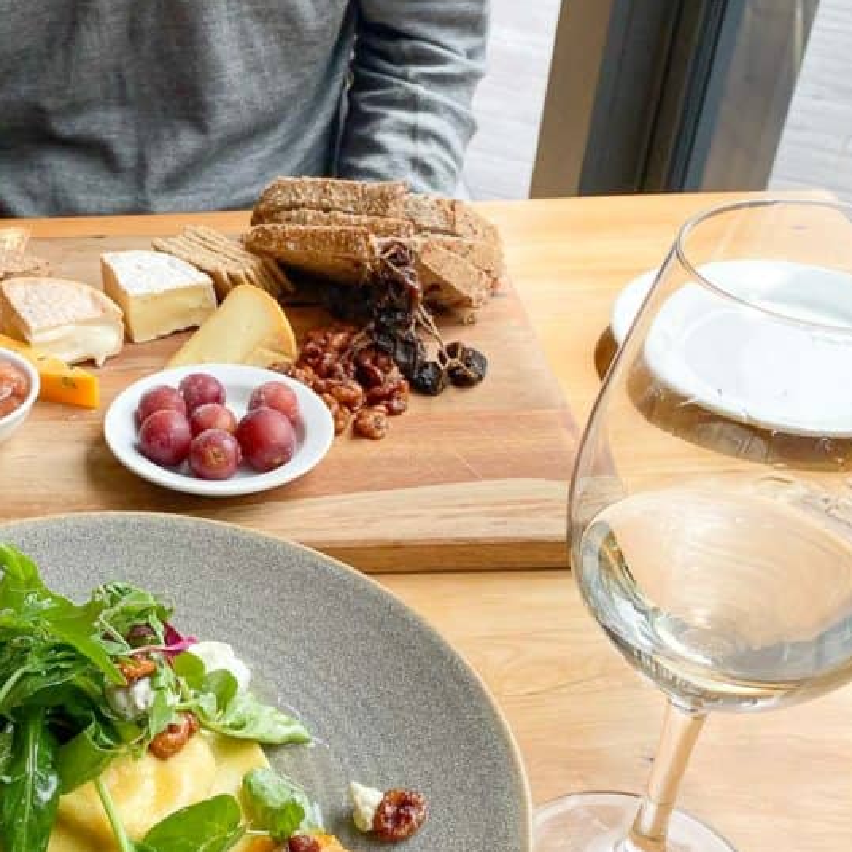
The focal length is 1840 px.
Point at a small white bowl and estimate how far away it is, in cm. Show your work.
Position in the image: (237, 402)
Edge pixels: (105, 429), (336, 433)
Size in the image = sqrt((336 - 105)**2 + (433 - 429)**2) = 231 px
Physical size ~ 9.3 cm
Depth = focal length * physical size / size in the image = 1840 * 9.3 / 231 = 74.1 cm
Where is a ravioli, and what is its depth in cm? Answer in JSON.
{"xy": [92, 851], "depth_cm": 52.2}
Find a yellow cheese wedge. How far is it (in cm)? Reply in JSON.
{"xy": [48, 367], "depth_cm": 79.1}
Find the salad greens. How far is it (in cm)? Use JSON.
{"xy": [58, 744], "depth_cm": 53.3}
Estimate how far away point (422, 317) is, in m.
0.810
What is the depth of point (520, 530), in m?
0.688
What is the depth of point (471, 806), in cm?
54.0
